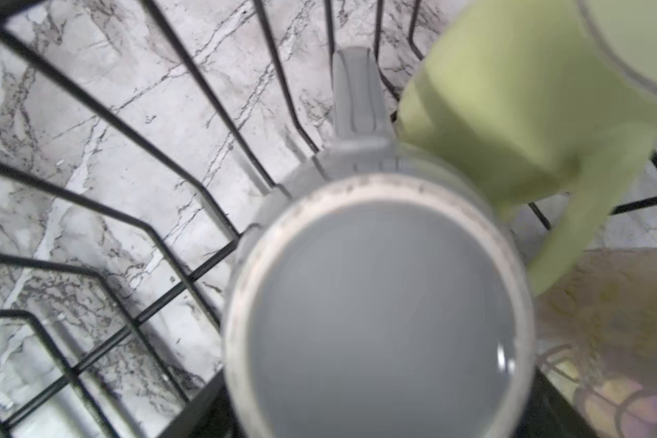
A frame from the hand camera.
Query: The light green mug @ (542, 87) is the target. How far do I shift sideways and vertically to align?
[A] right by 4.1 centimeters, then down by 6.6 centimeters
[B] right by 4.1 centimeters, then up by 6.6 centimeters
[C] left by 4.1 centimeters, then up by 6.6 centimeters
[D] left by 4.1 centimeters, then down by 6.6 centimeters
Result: B
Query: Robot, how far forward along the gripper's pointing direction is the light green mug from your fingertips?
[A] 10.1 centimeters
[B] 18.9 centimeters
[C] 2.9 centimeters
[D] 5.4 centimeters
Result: C
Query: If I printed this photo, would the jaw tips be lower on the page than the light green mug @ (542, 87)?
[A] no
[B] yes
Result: B
